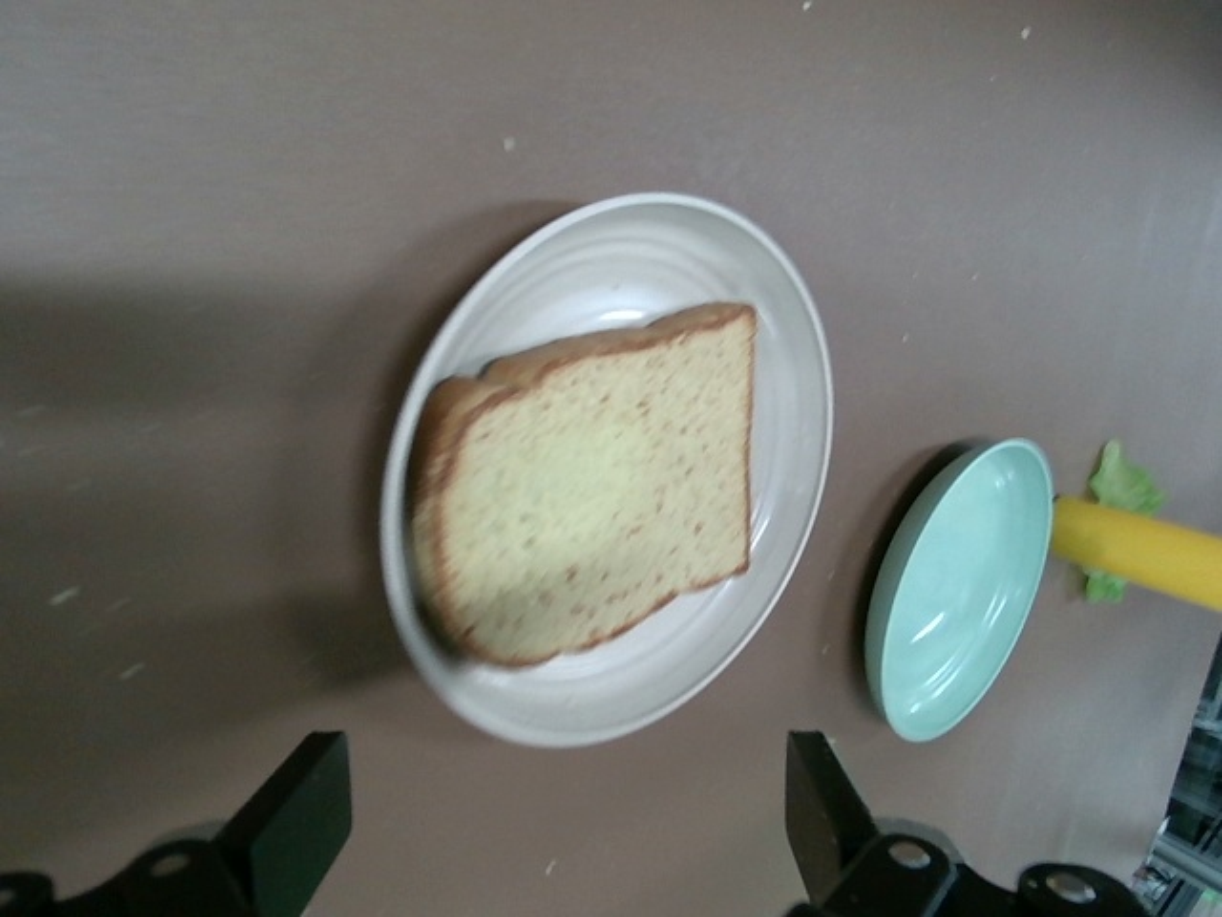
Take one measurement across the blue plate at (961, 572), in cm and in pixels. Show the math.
Physical span ≈ 19.6 cm
Edges: (897, 733), (1014, 440)
Span in the image = √((1014 − 897)² + (733 − 440)²) = 315 px
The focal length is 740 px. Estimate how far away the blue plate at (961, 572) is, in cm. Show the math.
Depth = focal length × physical span / span in the image = 740 × 19.6 / 315 = 46.0 cm
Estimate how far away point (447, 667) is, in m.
0.24
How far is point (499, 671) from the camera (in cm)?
25.5
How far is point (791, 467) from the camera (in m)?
0.33
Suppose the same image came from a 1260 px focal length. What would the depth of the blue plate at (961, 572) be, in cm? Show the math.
Depth = focal length × physical span / span in the image = 1260 × 19.6 / 315 = 78.4 cm
